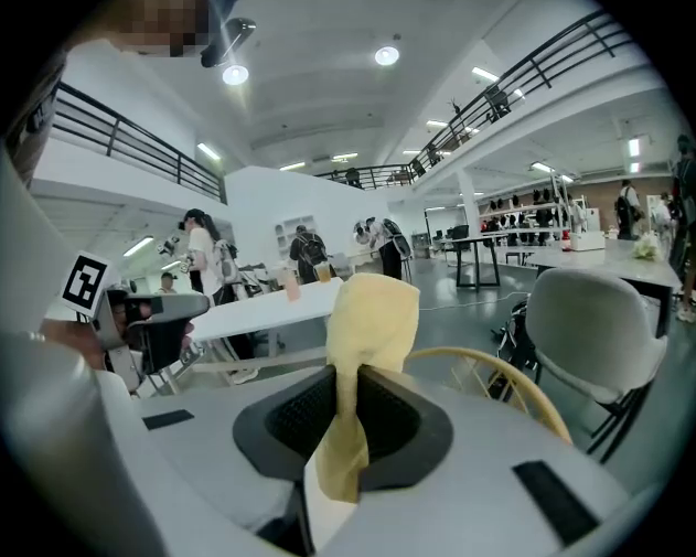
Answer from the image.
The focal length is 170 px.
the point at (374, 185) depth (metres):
5.620
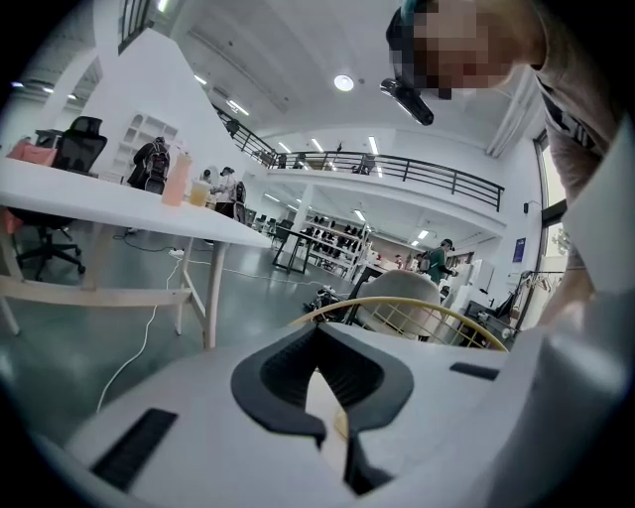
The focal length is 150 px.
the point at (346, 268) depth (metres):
4.554
